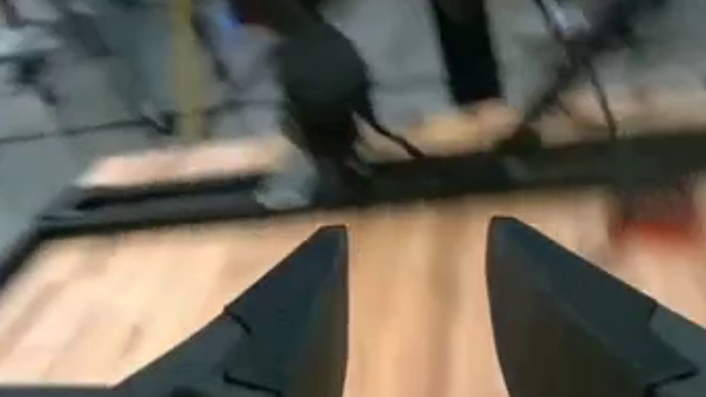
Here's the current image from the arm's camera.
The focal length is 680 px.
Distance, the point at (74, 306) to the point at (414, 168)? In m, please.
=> 0.354
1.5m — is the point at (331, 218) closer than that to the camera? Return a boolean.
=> true
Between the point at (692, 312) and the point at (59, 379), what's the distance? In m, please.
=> 0.491
